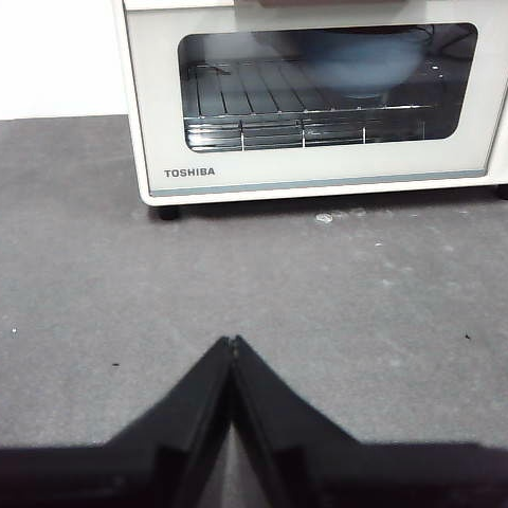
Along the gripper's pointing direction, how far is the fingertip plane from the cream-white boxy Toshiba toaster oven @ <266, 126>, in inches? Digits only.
11.4
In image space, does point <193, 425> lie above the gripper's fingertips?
No
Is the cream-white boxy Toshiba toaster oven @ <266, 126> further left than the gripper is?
No
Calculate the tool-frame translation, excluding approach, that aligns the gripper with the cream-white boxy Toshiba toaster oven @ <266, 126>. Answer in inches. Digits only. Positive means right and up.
[1.1, 1.3]
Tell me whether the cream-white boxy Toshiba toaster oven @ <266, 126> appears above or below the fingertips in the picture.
Above
